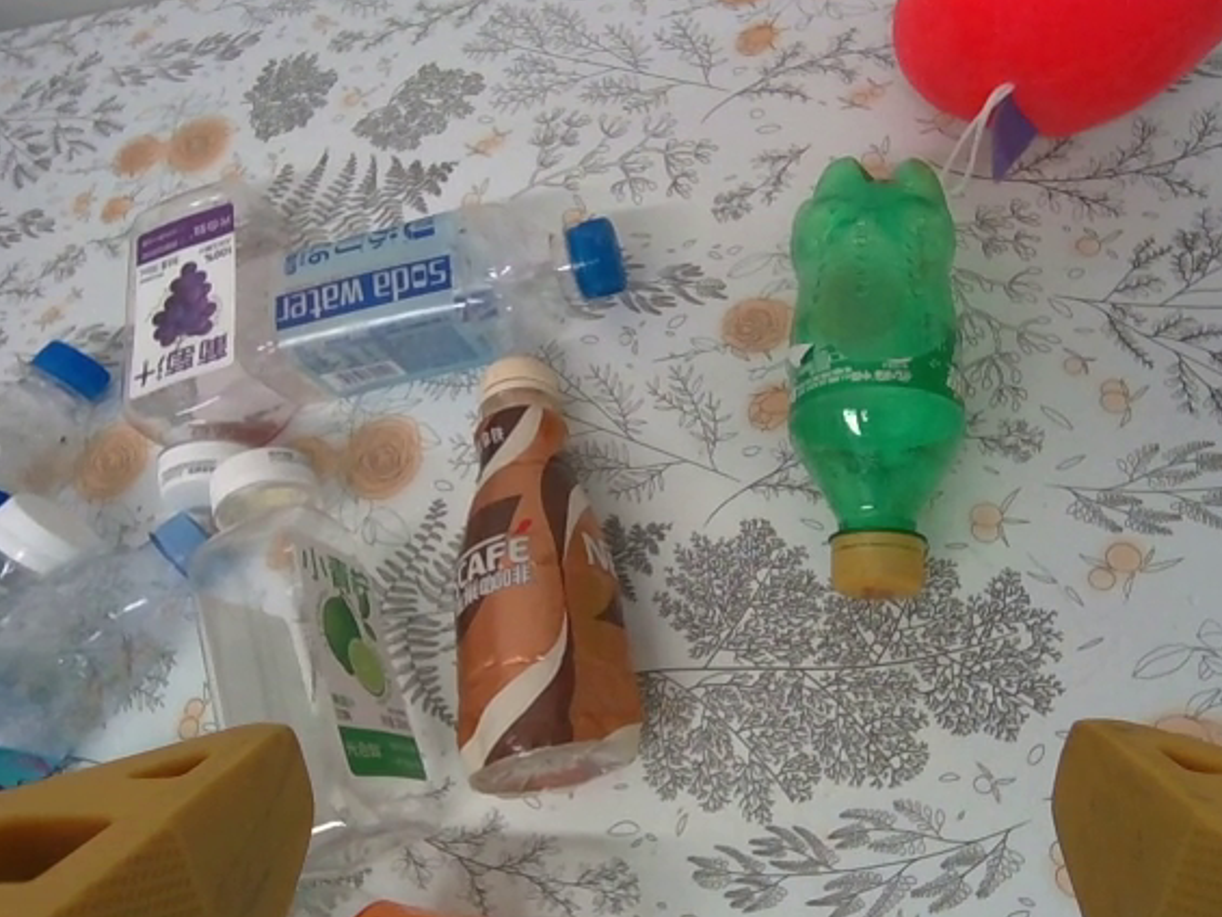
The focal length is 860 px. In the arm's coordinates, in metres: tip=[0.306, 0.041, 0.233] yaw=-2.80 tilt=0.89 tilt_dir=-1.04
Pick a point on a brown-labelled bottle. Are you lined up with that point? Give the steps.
Brown-labelled bottle: at (548, 682)
Spot straight below the gripper: (824, 806)
Gap right in the picture ≈ -0.077 m
Gap up in the picture ≈ 0.035 m
Picture right, in the arm's axes = (cos(yaw), sin(yaw)) = (cos(-2.80), sin(-2.80)) = (-0.942, -0.335)
Picture up, in the arm's axes = (-sin(yaw), cos(yaw)) = (0.335, -0.942)
Move = gap right × picture right + gap up × picture up = -0.077 × (-0.942, -0.335) + 0.035 × (0.335, -0.942) = (0.084, -0.007) m
New position = tip + move = (0.306, 0.041) + (0.084, -0.007) = (0.390, 0.034) m
Length of the move = √(0.084² + (-0.007)²) = 0.084 m
Lined up (within 0.02 m)? 0.084 ≥ 0.02, so no
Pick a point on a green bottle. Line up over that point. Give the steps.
Green bottle: at (874, 412)
Spot straight below the gripper: (824, 806)
Gap right in the picture ≈ 0.029 m
Gap up in the picture ≈ 0.117 m
Picture right, in the arm's axes = (cos(yaw), sin(yaw)) = (cos(-2.80), sin(-2.80)) = (-0.942, -0.335)
Picture up, in the arm's axes = (-sin(yaw), cos(yaw)) = (0.335, -0.942)
Move = gap right × picture right + gap up × picture up = 0.029 × (-0.942, -0.335) + 0.117 × (0.335, -0.942) = (0.012, -0.120) m
New position = tip + move = (0.306, 0.041) + (0.012, -0.120) = (0.318, -0.079) m
Length of the move = √(0.012² + (-0.120)²) = 0.121 m
Already lined up (within 0.02 m)? 0.121 ≥ 0.02, so no
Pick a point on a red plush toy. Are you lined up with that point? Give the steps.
Red plush toy: at (1076, 22)
Spot straight below the gripper: (824, 806)
Gap right in the picture ≈ 0.110 m
Gap up in the picture ≈ 0.247 m
Picture right, in the arm's axes = (cos(yaw), sin(yaw)) = (cos(-2.80), sin(-2.80)) = (-0.942, -0.335)
Picture up, in the arm's axes = (-sin(yaw), cos(yaw)) = (0.335, -0.942)
Move = gap right × picture right + gap up × picture up = 0.110 × (-0.942, -0.335) + 0.247 × (0.335, -0.942) = (-0.021, -0.270) m
New position = tip + move = (0.306, 0.041) + (-0.021, -0.270) = (0.285, -0.229) m
Length of the move = √((-0.021)² + (-0.270)²) = 0.271 m
Lined up (within 0.02 m)? 0.271 ≥ 0.02, so no
